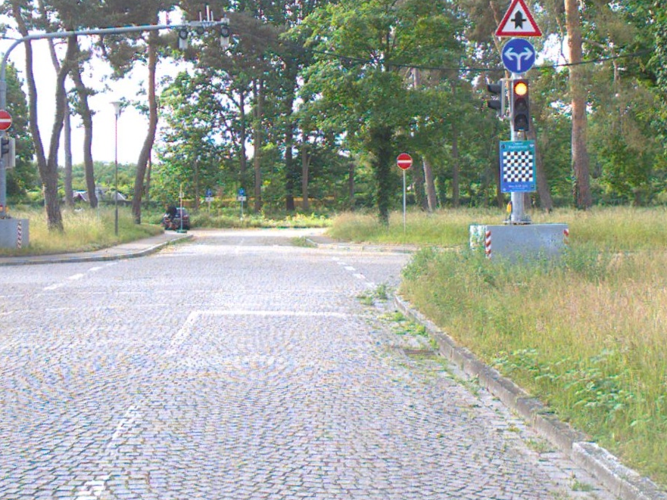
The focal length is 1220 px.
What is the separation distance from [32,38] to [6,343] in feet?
83.5

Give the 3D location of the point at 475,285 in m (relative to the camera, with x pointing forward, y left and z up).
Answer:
(16.58, -1.91, -0.46)

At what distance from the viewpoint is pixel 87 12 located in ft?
136

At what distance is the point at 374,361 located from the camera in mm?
12382

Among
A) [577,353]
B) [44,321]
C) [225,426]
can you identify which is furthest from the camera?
[44,321]

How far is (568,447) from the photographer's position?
8447mm

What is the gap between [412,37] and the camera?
175 feet

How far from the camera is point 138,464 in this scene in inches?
284

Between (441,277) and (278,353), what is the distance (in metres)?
5.85

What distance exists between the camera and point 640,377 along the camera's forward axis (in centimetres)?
826

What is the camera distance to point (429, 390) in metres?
10.7

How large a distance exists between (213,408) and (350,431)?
4.13ft

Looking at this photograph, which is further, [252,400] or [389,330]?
[389,330]

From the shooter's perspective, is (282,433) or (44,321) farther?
(44,321)

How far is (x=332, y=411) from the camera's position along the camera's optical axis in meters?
9.26

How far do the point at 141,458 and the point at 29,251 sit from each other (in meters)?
31.1

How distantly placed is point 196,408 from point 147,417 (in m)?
0.58

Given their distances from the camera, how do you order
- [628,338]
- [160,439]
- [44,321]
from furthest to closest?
[44,321]
[628,338]
[160,439]

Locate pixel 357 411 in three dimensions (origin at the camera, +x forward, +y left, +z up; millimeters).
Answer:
(9304, -181, -1162)

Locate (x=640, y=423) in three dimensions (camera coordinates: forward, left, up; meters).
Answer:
(8.01, -1.98, -1.07)

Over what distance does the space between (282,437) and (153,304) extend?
1119 cm

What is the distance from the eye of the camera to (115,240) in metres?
46.7

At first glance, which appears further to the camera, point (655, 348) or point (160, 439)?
point (655, 348)
